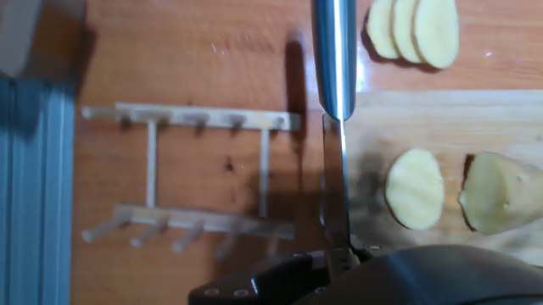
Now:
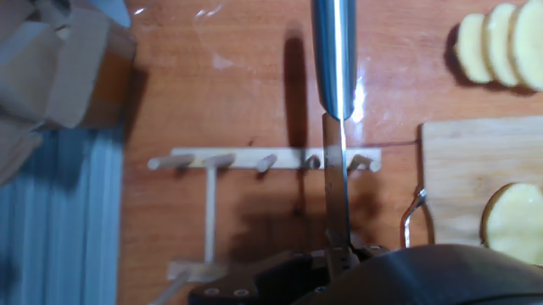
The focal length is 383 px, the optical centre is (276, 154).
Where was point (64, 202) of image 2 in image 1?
[24, 148]
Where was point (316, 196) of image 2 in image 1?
[247, 154]
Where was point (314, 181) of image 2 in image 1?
[245, 140]
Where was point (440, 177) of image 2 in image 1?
[350, 140]
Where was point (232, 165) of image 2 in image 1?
[171, 122]
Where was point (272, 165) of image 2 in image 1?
[209, 124]
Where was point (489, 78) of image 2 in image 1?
[395, 55]
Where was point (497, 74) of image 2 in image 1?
[402, 52]
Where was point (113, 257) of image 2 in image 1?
[66, 198]
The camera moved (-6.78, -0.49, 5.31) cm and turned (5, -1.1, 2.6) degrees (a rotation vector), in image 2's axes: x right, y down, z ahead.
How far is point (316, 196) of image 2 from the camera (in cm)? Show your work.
Same point in image 1: (247, 154)
Lens distortion: small
With the camera's turn undone = (247, 154) rotated by (-5, 1.1, -2.6) degrees = (255, 189)
Disparity in x = 255 - 316 = -61 px
Pixels from centre = 255 - 276 = -21 px
Depth = (focal length * move right - pixels from centre * move ahead) / disparity = (383 * (-6.78) - (-21) * 5.31) / (-61) = (-2596.74 - (-111.51)) / (-61) = -2485.23 / (-61) = 40.7 cm
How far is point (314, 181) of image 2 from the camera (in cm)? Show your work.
Same point in image 1: (245, 140)
Lens distortion: small
With the camera's turn undone = (245, 140) rotated by (-5, 1.1, -2.6) degrees = (253, 175)
Disparity in x = 253 - 314 = -61 px
Pixels from centre = 253 - 276 = -23 px
Depth = (focal length * move right - pixels from centre * move ahead) / disparity = (383 * (-6.78) - (-23) * 5.31) / (-61) = (-2596.74 - (-122.13)) / (-61) = -2474.61 / (-61) = 40.6 cm
